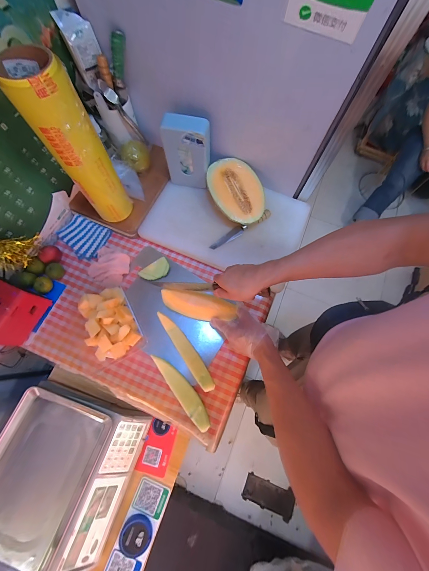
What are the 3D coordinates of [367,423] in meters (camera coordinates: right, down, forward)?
(0.181, 0.161, 0.284)

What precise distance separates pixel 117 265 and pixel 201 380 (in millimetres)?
366

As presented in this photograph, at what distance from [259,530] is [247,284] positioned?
1.38m

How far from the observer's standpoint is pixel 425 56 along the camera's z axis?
130.3 centimetres

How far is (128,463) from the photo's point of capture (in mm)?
650

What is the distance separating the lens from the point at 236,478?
127.9 cm

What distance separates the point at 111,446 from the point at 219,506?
94.5 centimetres

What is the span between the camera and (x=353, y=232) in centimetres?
36.1

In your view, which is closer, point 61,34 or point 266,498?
point 61,34

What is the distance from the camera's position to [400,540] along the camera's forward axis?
21.5cm

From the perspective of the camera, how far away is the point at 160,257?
2.197 ft

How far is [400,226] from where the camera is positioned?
330 mm

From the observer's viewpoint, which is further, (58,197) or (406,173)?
(406,173)

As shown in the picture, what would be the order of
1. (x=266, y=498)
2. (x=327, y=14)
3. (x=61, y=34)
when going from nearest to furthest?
(x=327, y=14) → (x=61, y=34) → (x=266, y=498)

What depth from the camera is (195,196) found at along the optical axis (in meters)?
0.71

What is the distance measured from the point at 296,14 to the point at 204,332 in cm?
64.7

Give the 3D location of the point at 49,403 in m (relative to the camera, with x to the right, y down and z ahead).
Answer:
(-0.413, 0.289, 0.613)

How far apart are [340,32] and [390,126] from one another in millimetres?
1735

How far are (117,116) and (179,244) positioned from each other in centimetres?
38.1

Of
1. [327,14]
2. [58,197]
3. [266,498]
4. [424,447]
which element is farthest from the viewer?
[266,498]

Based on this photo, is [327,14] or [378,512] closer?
[378,512]

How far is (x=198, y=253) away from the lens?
2.148ft

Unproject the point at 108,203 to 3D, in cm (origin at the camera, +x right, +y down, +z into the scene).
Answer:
(-27.0, -21.5, 58.8)
